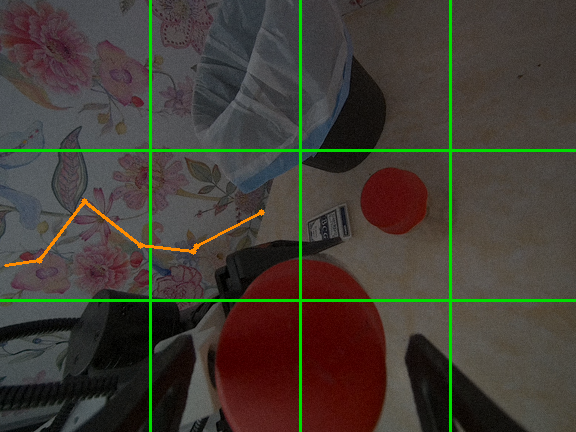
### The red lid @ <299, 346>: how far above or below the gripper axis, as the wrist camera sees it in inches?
To line the gripper up with the red lid @ <299, 346> in its own frame, it must move 0.3 inches up.

